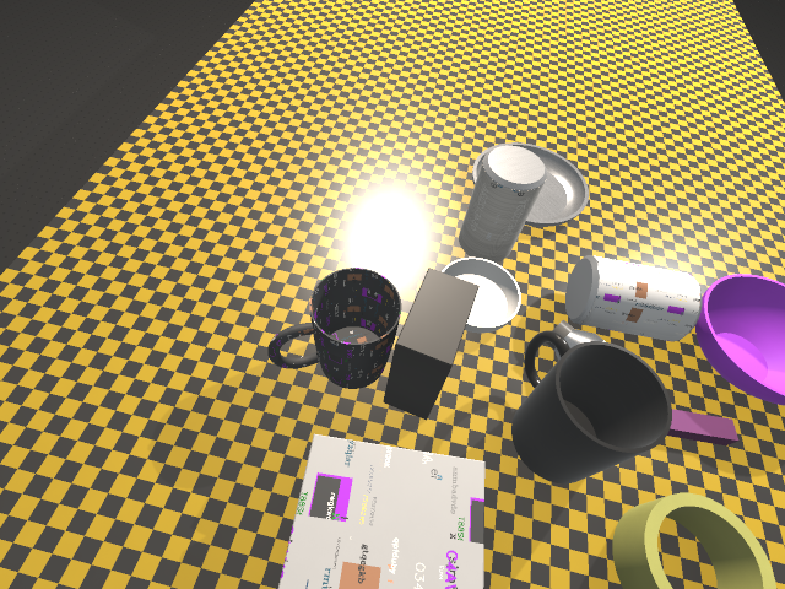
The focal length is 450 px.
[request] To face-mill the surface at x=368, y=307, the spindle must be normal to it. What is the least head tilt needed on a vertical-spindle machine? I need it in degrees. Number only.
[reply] 87
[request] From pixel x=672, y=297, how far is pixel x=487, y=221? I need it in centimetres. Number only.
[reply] 19.5
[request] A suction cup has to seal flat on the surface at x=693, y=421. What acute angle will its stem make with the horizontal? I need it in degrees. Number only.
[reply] 90
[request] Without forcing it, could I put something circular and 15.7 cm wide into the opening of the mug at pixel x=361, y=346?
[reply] No
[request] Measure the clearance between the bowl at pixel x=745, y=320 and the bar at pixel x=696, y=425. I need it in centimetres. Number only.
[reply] 3.0
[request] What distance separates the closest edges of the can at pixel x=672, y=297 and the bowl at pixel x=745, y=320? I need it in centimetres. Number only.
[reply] 0.7
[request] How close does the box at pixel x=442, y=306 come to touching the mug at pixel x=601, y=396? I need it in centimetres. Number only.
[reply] 6.2
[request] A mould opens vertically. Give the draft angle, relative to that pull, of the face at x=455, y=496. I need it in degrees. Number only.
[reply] 90
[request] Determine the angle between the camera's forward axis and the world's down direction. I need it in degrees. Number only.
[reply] 35
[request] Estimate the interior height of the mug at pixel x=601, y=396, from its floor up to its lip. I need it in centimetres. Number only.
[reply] 10.4
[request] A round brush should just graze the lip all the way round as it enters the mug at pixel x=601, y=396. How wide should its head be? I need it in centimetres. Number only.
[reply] 8.0
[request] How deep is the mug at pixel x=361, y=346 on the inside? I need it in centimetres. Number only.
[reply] 9.3
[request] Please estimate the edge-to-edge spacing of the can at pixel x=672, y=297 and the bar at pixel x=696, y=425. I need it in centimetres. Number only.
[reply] 7.3
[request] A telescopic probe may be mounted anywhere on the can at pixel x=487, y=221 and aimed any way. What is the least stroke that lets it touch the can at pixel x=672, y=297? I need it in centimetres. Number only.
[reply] 7.0
